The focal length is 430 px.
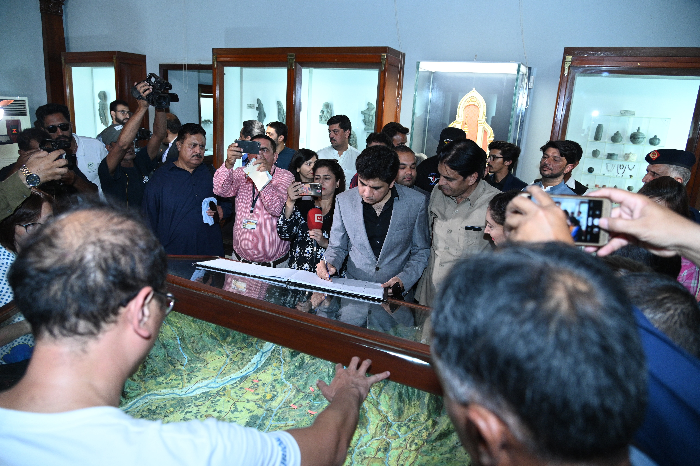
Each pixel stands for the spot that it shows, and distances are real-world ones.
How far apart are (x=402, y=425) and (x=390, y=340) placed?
0.31m

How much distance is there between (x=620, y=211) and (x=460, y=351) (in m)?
0.86

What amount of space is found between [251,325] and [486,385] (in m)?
1.29

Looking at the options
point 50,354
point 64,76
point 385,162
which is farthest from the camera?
point 64,76

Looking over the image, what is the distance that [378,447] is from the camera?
1499 millimetres

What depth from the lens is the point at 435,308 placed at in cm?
69

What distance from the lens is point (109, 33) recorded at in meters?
7.88

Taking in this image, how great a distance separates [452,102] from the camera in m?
5.12

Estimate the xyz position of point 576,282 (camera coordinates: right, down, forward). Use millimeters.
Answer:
(312, 68, 586)

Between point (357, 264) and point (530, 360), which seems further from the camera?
point (357, 264)

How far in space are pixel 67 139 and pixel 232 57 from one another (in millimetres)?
3206

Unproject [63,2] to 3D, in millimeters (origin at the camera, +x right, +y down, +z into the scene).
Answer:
(-5425, -4366, 8055)

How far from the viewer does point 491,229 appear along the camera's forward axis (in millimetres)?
2293

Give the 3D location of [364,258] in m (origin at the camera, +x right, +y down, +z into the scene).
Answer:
(0.10, 0.17, 2.81)

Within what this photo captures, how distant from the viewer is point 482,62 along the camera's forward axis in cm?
487

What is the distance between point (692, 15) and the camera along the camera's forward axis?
4336 mm

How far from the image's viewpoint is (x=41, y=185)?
9.27 feet

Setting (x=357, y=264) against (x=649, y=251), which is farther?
(x=357, y=264)

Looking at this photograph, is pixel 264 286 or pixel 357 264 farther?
pixel 357 264

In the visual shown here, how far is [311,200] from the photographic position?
11.1 feet

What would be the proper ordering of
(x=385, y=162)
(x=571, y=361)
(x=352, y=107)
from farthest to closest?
(x=352, y=107)
(x=385, y=162)
(x=571, y=361)

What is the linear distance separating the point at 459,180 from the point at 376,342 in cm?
161

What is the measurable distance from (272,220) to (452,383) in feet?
9.61
